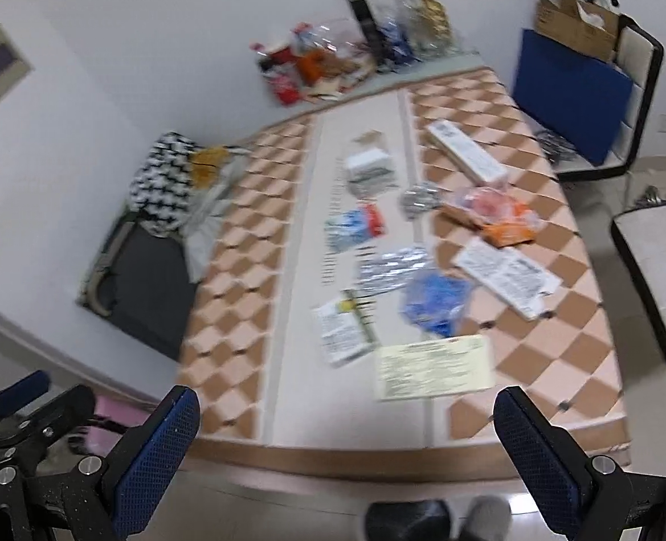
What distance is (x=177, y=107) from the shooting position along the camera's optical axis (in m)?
1.21

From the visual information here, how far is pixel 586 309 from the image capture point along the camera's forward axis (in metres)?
0.37

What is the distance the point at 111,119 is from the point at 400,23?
47.17 inches

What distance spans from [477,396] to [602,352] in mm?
175

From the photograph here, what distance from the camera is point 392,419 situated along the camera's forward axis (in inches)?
16.26

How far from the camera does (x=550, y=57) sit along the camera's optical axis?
2.545 feet

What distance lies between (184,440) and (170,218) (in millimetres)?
1344

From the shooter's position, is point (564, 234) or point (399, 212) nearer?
point (564, 234)

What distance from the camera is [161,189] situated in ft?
4.08

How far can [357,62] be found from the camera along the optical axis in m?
0.98

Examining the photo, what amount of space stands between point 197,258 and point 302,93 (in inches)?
27.75

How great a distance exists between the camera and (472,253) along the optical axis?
492mm

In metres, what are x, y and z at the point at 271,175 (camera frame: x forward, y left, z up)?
(0.846, 0.154, 0.238)

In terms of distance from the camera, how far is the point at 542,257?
1.441ft

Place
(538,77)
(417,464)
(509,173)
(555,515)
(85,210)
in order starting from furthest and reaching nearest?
1. (85,210)
2. (538,77)
3. (509,173)
4. (417,464)
5. (555,515)

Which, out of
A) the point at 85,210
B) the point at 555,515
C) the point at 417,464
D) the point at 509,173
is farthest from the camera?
the point at 85,210

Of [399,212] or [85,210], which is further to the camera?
[85,210]

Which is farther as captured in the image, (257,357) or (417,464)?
(257,357)

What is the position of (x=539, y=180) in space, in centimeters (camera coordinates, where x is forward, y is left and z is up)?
(50.8, -34.8, 15.6)

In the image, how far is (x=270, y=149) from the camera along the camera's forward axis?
0.93 m

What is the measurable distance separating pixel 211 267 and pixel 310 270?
26.5cm

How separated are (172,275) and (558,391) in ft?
4.30

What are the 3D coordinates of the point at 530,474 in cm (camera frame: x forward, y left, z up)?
(8.4, -6.2, -6.4)
